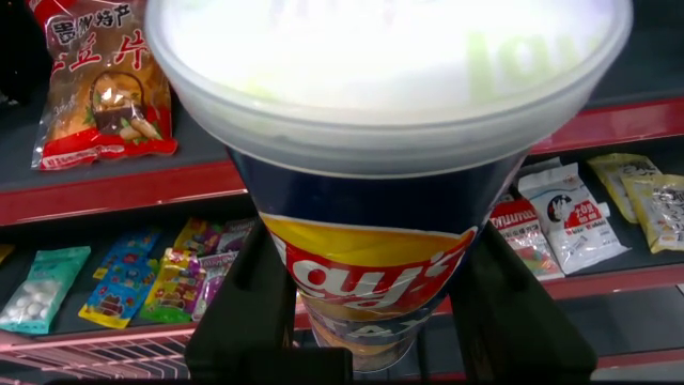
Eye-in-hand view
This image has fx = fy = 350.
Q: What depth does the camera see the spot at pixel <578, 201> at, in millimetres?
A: Somewhere near 726 mm.
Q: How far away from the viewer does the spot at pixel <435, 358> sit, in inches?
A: It's 36.2 in away.
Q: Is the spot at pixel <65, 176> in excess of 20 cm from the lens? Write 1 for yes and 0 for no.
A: 1
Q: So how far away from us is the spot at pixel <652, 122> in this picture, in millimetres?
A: Somewhere near 353 mm.
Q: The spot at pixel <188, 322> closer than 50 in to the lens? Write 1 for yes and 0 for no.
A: 1
